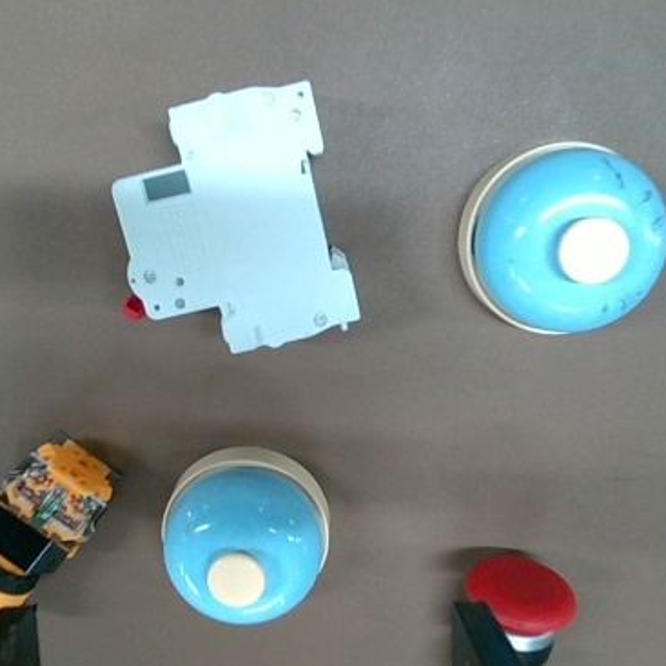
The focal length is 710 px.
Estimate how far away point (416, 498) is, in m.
0.27
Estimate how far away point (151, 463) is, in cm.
27.3
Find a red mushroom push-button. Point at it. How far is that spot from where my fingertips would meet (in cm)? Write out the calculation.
Where the fingertips would meet: pixel (244, 616), depth ~ 16.4 cm
Red mushroom push-button: pixel (518, 596), depth ~ 24.8 cm
Ahead = object depth - fingertip depth = 24.8 - 16.4 = 8.4 cm
Right of the fingertips ~ 9.1 cm
Down from the fingertips ~ 2.4 cm
Distance = sqrt(ahead**2 + right**2 + down**2) = sqrt(8.4**2 + 9.1**2 + 2.4**2) = 12.6 cm
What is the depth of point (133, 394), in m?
0.27
